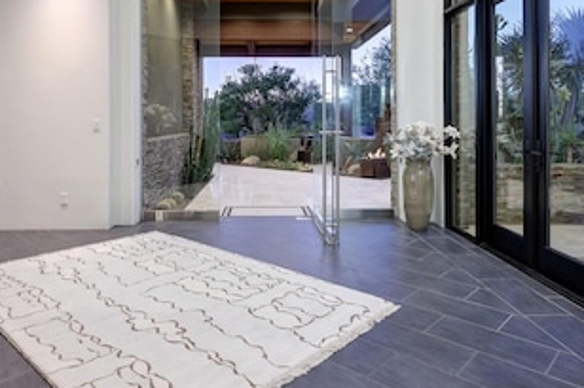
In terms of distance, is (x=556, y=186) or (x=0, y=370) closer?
(x=0, y=370)

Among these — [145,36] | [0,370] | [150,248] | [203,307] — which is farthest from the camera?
[145,36]

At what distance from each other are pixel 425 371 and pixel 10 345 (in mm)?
2218

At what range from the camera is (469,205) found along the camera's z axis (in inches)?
182

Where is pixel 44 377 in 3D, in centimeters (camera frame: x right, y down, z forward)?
(-120, 85, 223)

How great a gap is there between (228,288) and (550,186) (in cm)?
256

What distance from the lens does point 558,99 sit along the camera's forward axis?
10.4 feet

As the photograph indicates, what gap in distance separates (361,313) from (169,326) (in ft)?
3.84

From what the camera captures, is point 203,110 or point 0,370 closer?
point 0,370

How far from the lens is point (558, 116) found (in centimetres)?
320

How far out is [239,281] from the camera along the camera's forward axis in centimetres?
338

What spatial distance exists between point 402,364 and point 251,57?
7702 millimetres

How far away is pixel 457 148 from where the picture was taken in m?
4.68

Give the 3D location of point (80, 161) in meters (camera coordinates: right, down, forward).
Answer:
(-2.31, -0.39, 4.62)

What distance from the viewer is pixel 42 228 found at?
4732 mm

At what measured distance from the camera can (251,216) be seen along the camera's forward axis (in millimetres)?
5507

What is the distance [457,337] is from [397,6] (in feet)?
12.7

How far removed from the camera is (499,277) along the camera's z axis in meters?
3.55

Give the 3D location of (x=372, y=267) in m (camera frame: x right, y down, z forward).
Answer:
(0.66, 0.56, 3.72)

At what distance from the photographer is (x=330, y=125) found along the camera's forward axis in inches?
178

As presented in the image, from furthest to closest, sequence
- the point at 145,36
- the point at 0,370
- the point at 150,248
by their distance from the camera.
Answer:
the point at 145,36 → the point at 150,248 → the point at 0,370

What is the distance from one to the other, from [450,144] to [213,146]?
2.96 meters

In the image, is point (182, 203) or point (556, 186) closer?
point (556, 186)
